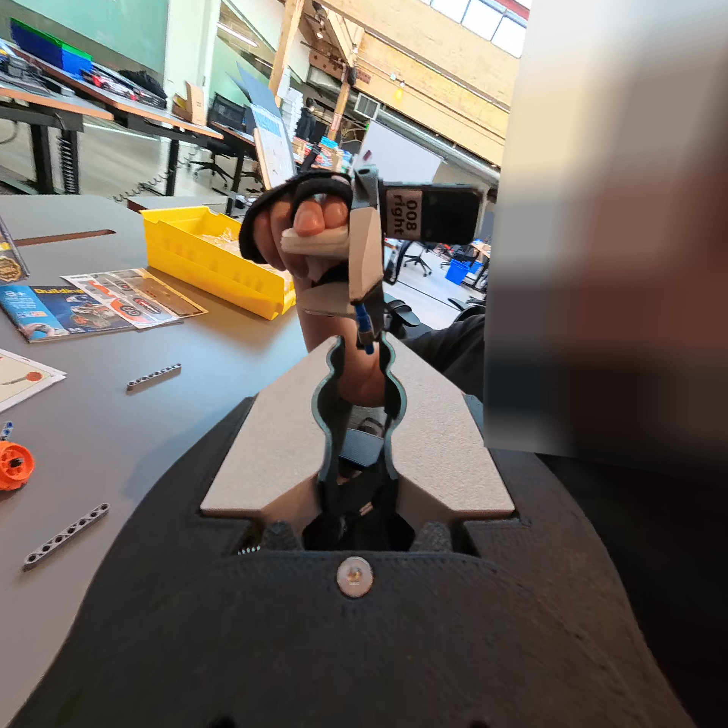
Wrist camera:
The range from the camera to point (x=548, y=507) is 6.4 centimetres.
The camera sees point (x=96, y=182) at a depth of 268.5 centimetres.
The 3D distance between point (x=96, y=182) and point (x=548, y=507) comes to 390.3 centimetres.
